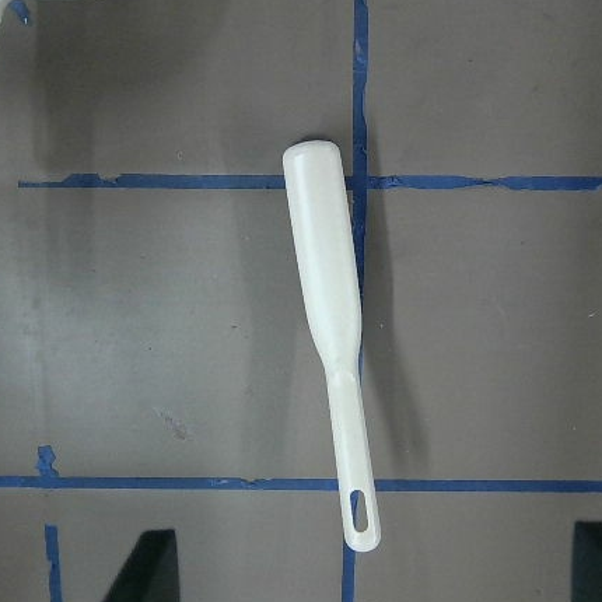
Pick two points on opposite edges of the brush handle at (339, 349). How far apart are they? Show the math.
Actual span ≈ 28.2 cm
Edge pixels: (308, 141), (370, 550)
Span in pixels = sqrt((370 - 308)^2 + (550 - 141)^2) = 414 px
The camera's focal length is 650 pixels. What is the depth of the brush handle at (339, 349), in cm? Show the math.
Depth = focal length * actual span / span in pixels = 650 * 28.2 / 414 = 44.3 cm
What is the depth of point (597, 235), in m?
0.482
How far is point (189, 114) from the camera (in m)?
0.466
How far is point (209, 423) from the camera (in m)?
0.514
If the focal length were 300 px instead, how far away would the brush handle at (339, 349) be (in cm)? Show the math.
Depth = focal length * actual span / span in pixels = 300 * 28.2 / 414 = 20.4 cm
